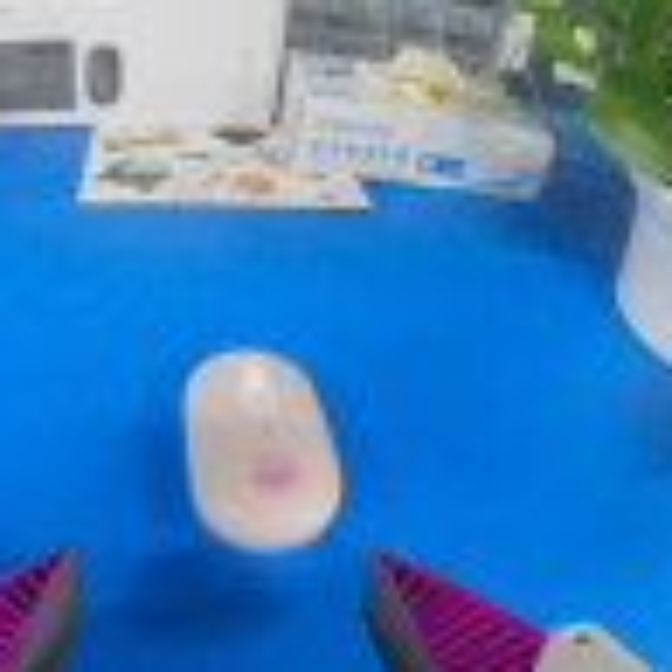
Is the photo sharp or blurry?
The photo is blurry, with fine details and small print hard to make out.
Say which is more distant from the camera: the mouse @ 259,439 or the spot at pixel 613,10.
The spot at pixel 613,10
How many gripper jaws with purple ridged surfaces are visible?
There are two purple ridged gripper jaws in view.
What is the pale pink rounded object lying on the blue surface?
It is a computer mouse.
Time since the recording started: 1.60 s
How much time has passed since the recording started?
1.60 s
